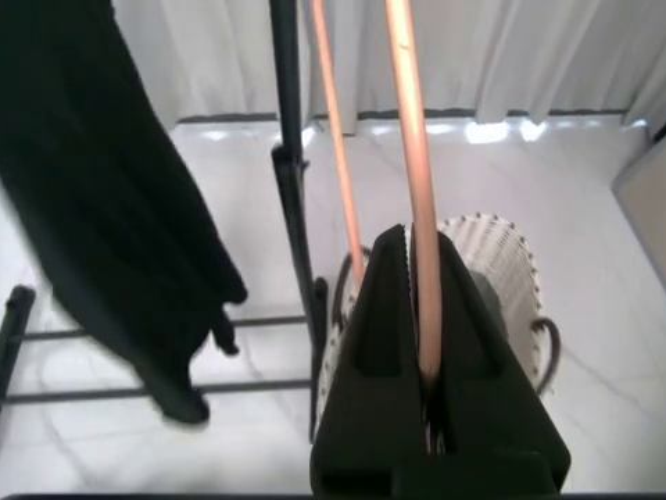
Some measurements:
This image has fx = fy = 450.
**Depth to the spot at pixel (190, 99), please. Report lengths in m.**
1.389 m

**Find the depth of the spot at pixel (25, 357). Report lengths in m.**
1.098 m

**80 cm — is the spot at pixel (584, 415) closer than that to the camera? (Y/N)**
N

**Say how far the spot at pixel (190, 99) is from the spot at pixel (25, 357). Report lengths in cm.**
81.5 cm

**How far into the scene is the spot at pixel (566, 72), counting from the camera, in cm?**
138.0 cm

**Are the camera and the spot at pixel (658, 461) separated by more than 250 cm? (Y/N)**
N

